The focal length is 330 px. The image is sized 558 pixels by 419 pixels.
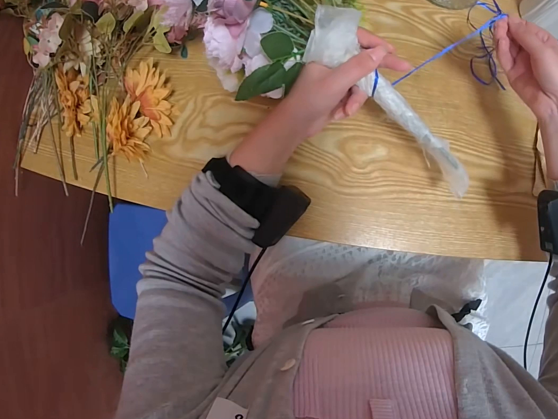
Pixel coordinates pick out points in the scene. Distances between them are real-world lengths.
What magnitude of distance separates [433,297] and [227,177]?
36.3 cm

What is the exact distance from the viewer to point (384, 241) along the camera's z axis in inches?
14.58

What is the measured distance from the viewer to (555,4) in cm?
25.6

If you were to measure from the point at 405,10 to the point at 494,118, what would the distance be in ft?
0.644

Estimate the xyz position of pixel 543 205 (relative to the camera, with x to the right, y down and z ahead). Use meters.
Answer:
(0.249, 0.003, 0.237)

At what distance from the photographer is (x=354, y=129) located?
37.2 centimetres

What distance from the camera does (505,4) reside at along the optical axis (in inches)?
13.22

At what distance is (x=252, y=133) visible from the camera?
1.052ft

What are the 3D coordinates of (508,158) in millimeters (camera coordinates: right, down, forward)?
(299, -63, 347)

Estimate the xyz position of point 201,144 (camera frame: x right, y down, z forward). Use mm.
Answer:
(-98, -76, 390)

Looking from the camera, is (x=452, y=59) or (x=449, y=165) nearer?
(x=449, y=165)

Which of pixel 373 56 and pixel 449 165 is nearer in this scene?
pixel 373 56

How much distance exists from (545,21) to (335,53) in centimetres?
34.9

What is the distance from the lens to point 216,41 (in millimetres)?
249

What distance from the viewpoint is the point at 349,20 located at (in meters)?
0.248

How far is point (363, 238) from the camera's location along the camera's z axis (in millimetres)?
373

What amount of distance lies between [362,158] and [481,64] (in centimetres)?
21.8

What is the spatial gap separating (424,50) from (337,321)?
36.3 cm

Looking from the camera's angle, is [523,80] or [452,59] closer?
[523,80]

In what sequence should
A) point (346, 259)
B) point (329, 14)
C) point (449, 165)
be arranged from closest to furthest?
point (329, 14)
point (449, 165)
point (346, 259)

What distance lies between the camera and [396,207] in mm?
365

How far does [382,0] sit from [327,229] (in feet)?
1.039

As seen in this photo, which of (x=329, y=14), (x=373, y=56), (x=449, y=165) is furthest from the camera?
(x=449, y=165)
